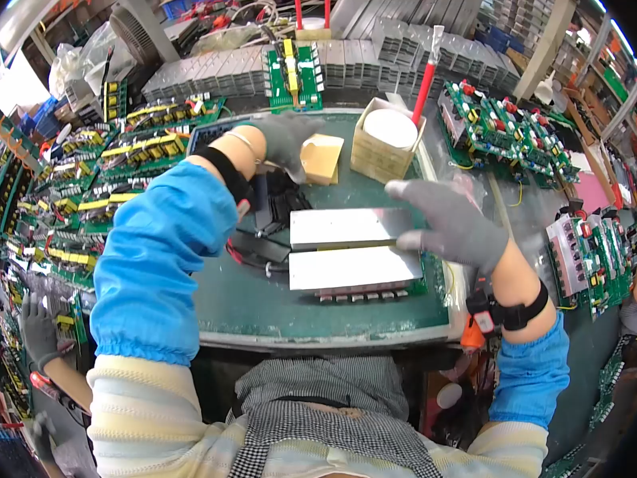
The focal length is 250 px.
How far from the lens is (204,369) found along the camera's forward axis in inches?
36.47

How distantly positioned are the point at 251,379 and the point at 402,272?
0.39m

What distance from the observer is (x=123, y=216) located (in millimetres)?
189

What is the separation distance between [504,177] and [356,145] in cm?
40.4

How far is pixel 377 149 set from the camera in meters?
0.38

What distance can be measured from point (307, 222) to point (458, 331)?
0.31 meters

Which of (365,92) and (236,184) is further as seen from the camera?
(365,92)

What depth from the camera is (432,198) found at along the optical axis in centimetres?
24.6

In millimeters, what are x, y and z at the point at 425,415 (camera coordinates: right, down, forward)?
(381, 607, 626)

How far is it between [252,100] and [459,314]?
0.67m

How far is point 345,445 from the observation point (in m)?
0.18

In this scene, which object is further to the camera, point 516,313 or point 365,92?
point 365,92

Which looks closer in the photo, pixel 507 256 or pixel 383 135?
pixel 507 256

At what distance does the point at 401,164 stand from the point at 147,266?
380 millimetres

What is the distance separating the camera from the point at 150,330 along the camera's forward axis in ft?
0.47

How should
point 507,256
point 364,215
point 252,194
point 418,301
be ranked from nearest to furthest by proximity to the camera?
point 507,256
point 364,215
point 418,301
point 252,194

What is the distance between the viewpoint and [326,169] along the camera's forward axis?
16.99 inches

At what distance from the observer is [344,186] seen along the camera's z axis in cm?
45.5

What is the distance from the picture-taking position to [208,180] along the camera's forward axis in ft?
0.71

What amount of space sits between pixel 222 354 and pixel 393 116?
3.866 ft

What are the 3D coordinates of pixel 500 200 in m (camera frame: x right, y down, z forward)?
(0.413, -0.083, 0.439)

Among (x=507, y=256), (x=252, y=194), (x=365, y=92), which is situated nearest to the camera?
(x=507, y=256)

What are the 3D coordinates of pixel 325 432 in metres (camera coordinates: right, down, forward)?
(0.010, 0.202, 0.199)
